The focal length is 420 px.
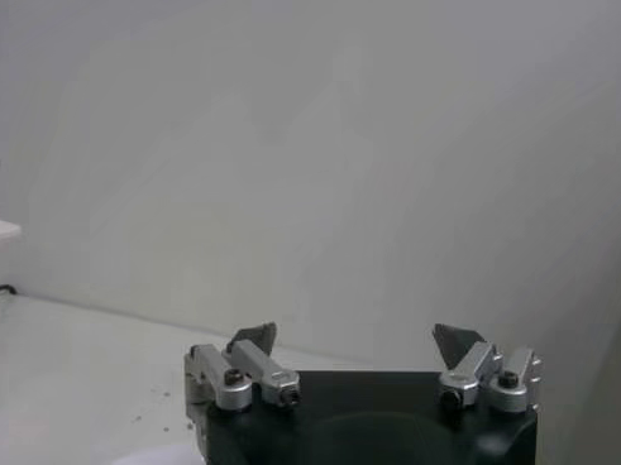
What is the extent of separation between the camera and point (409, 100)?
0.509 meters

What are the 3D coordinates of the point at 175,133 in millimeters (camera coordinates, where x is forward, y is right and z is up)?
(546, -174, 128)

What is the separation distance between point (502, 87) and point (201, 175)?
0.397 metres

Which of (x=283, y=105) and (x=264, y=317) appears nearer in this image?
(x=283, y=105)

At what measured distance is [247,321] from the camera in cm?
58.9

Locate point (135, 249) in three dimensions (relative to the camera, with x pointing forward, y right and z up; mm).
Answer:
(581, -238, -23)

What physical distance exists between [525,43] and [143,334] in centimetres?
61.0

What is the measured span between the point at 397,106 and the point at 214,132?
23.6 centimetres

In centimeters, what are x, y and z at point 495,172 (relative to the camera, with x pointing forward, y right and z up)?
(51.6, 23.7, 7.7)

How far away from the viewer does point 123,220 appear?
0.575 meters

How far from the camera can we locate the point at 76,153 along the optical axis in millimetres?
564

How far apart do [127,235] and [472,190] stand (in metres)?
0.465

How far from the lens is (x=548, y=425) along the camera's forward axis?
583mm

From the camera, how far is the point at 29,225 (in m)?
0.588

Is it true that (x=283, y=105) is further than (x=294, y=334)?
No

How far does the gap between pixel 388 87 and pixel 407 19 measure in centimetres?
8.1

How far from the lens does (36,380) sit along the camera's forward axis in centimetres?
44.2

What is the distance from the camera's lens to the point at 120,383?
1.512 ft

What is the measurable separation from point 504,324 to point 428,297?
0.374 ft

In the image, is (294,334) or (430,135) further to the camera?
(294,334)

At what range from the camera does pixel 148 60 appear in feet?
1.745
